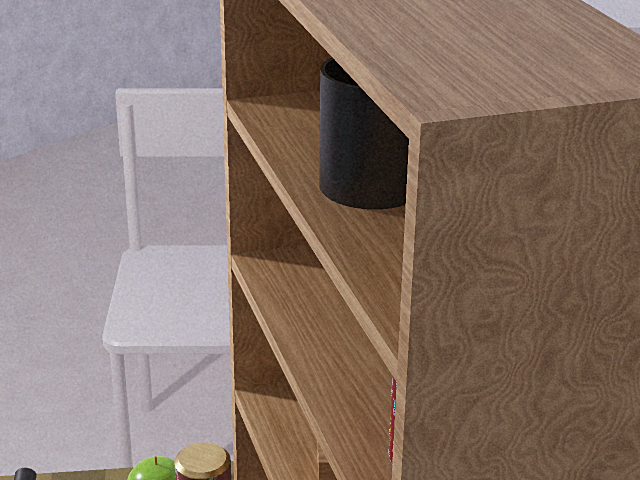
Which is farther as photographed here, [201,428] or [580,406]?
[201,428]

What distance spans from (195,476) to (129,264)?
1635mm

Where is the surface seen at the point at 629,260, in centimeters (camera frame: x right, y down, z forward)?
(17.5, 1.2, 67.2)

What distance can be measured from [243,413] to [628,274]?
54.5 cm

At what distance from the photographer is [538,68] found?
661mm

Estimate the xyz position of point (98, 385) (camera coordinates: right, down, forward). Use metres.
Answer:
(-0.572, 0.376, 3.070)

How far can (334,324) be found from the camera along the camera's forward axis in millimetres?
990

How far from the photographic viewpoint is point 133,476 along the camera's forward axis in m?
1.225

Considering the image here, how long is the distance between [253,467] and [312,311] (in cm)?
27.9

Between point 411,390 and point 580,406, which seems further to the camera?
point 580,406

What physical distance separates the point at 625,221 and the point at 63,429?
7.981 feet

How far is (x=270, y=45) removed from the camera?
1009 millimetres

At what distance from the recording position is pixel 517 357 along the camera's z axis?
0.680 m

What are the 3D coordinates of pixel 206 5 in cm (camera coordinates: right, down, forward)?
(-45.3, -93.6, 474.4)

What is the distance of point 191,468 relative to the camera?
1109mm

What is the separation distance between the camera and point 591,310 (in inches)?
26.80

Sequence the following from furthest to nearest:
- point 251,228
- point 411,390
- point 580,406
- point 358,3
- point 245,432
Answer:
point 245,432, point 251,228, point 358,3, point 580,406, point 411,390

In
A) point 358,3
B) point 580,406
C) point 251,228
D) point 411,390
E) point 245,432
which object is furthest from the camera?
point 245,432

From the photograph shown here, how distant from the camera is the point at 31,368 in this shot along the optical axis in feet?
10.281

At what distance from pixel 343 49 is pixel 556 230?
0.535 feet

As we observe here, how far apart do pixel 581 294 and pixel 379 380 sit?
27.8 centimetres

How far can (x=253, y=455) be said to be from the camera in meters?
1.210

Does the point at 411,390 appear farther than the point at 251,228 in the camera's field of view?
No
